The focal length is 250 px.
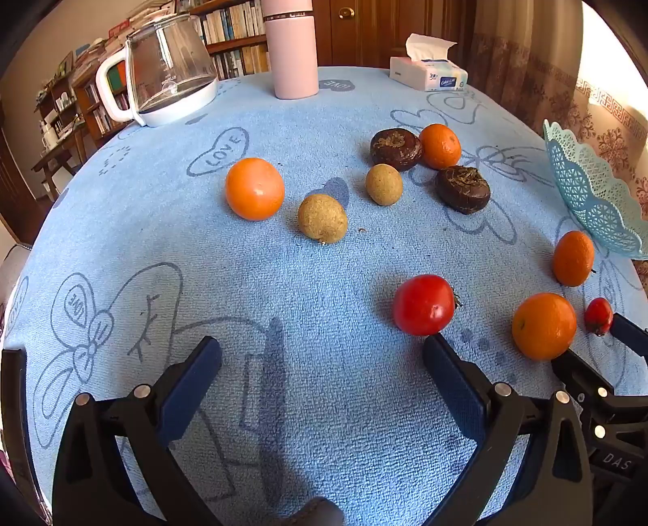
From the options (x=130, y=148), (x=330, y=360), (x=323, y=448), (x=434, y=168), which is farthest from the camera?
(x=130, y=148)

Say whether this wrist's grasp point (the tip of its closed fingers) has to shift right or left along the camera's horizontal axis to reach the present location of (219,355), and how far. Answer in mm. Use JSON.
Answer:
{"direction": "left", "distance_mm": 46}

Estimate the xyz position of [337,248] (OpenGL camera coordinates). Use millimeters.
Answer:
(9, 10, -138)

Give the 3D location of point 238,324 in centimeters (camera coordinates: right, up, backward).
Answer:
(-4.0, -2.8, -11.4)

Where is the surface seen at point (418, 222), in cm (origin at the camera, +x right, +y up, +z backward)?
(6.1, 2.8, -14.8)

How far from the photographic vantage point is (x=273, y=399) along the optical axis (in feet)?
0.305

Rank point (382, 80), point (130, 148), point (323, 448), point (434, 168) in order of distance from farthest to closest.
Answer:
point (382, 80)
point (130, 148)
point (434, 168)
point (323, 448)

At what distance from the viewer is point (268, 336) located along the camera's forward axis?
0.363ft

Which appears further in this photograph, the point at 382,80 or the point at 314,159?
the point at 382,80

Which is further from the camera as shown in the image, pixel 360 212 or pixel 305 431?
pixel 360 212

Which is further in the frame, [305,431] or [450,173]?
[450,173]

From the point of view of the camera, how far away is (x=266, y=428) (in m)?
0.085

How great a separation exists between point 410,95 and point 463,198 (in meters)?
0.253

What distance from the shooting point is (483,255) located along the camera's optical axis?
13.2 centimetres

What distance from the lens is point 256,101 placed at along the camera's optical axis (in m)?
0.280

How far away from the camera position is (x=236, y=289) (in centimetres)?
12.5

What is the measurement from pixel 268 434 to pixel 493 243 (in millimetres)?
169

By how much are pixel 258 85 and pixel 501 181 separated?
38.5 cm

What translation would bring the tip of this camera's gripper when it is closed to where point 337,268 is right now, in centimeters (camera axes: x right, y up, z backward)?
(0.9, 3.4, 0.0)

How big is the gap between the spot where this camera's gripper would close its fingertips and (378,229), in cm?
6.8

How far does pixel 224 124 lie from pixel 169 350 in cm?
24.9

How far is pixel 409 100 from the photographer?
270mm

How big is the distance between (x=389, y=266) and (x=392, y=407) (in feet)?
0.236

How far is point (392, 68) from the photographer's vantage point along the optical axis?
1.084ft

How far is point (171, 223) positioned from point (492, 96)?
1.066 m

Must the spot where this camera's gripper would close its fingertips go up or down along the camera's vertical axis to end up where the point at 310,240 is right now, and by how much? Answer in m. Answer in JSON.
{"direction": "up", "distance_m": 0.050}

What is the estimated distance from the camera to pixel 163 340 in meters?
0.108
